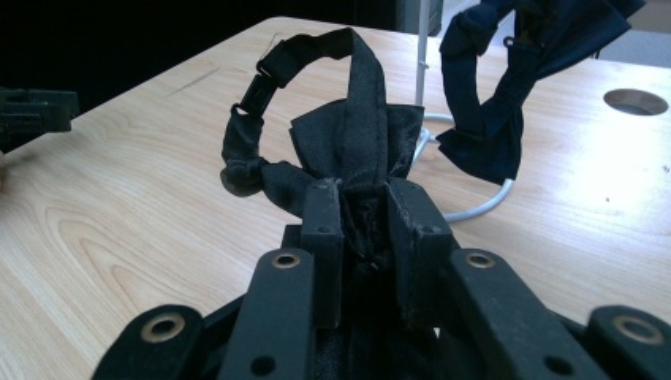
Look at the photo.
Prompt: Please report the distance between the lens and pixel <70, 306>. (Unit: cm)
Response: 23.2

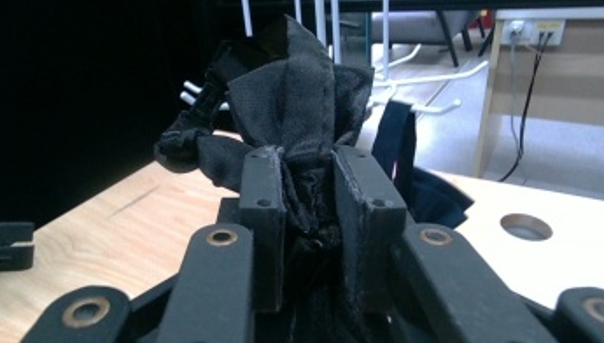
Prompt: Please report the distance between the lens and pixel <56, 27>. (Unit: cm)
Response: 98.8

